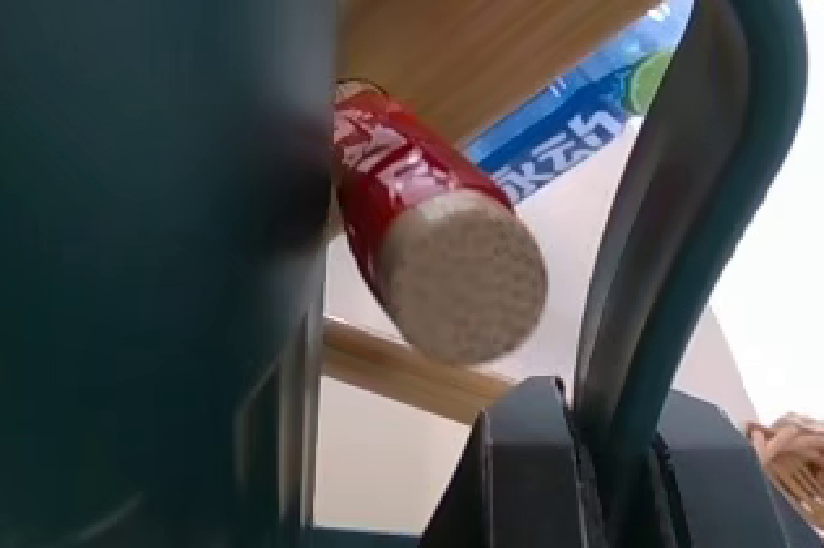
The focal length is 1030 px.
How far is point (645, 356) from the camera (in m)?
0.071
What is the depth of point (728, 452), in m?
0.076
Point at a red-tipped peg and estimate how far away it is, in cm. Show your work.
Position in the image: (439, 241)
Edges: (357, 263), (485, 177)
Size in the image = sqrt((485 - 357)^2 + (263 - 177)^2) = 154 px
Physical size: about 1.0 cm
Depth = focal length * physical size / size in the image = 1030 * 1.0 / 154 = 6.7 cm
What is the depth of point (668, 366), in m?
0.072
